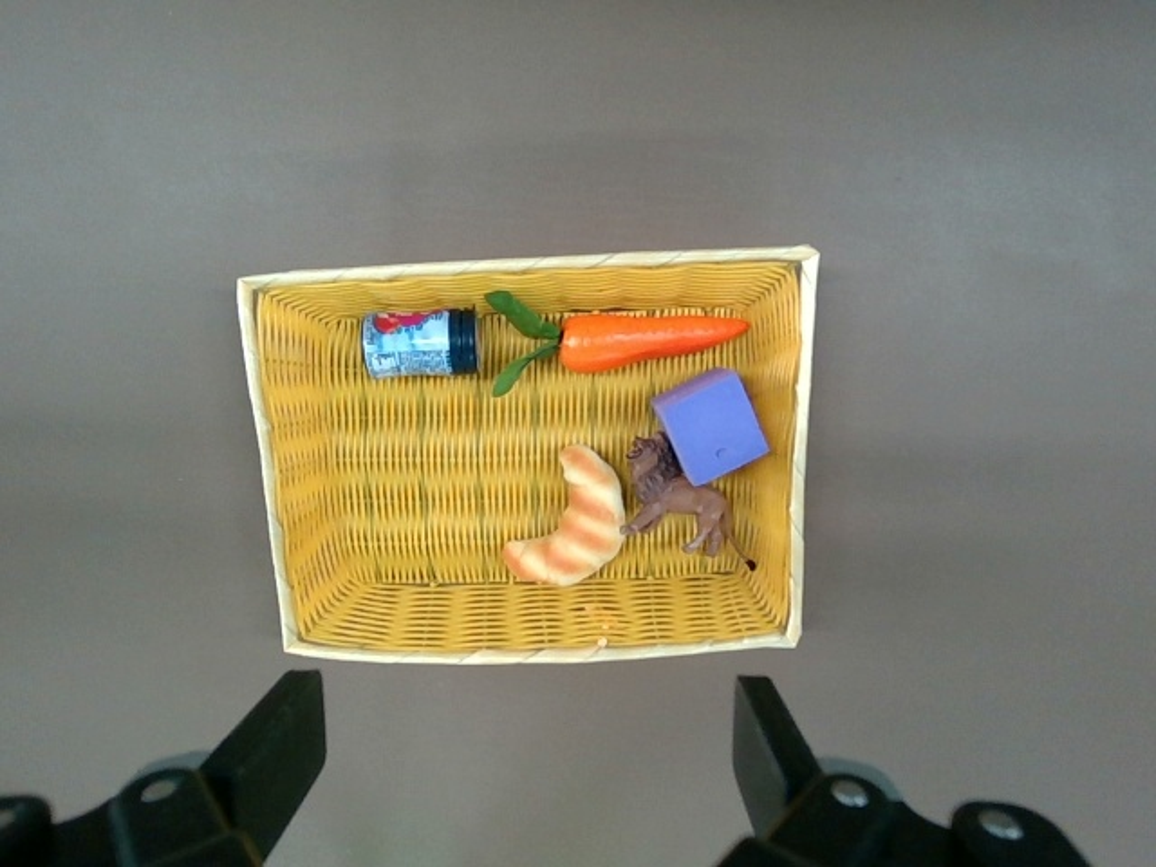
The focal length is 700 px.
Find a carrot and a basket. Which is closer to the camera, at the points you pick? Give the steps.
Carrot: at (591, 342), depth ≈ 50.0 cm
Basket: at (403, 479), depth ≈ 55.4 cm
Compare the depths: 50.0 < 55.4
Closer: carrot
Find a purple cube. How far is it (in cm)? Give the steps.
Position in the image: (708, 419)
Edge pixels: (690, 380), (733, 469)
Span in the image = sqrt((733 - 690)^2 + (469 - 380)^2) = 99 px
Actual span ≈ 7.0 cm
Distance from the camera = focal length * actual span / span in the image = 700 * 7.0 / 99 = 49.5 cm
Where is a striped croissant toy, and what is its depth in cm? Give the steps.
Position in the image: (560, 559)
Edge pixels: (542, 582), (609, 468)
Span in the image = sqrt((609 - 542)^2 + (582 - 468)^2) = 132 px
Actual span ≈ 10.3 cm
Distance from the camera = focal length * actual span / span in the image = 700 * 10.3 / 132 = 54.6 cm
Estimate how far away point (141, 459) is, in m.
0.55
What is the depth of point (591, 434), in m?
0.55
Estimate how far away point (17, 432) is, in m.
0.55
